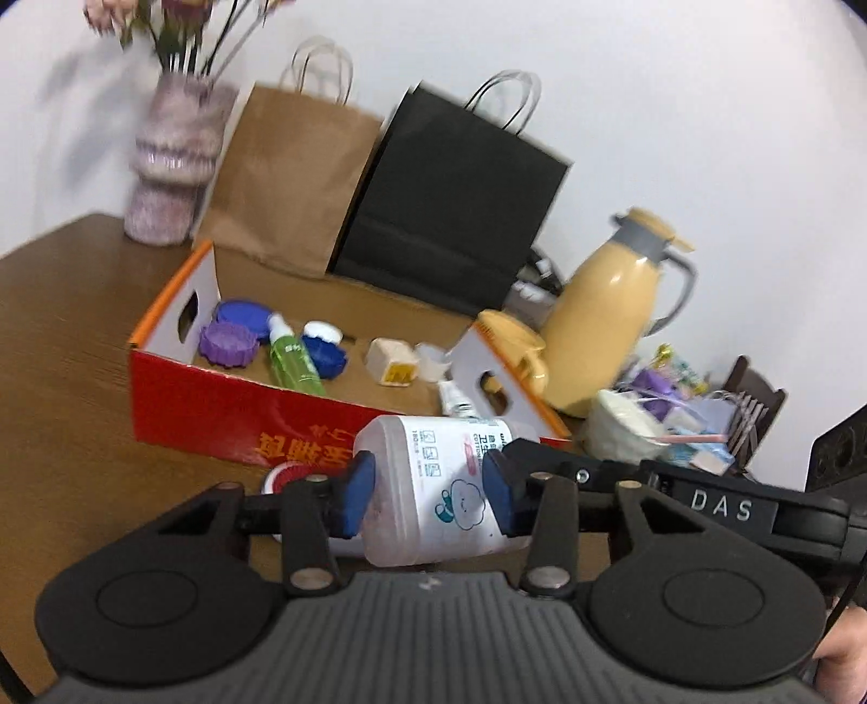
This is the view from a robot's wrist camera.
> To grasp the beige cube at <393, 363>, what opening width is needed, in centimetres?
5 cm.
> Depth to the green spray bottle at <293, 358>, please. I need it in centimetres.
31 cm.
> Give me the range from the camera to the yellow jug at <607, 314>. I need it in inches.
20 in.
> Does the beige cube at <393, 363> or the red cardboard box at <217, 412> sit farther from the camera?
The beige cube.
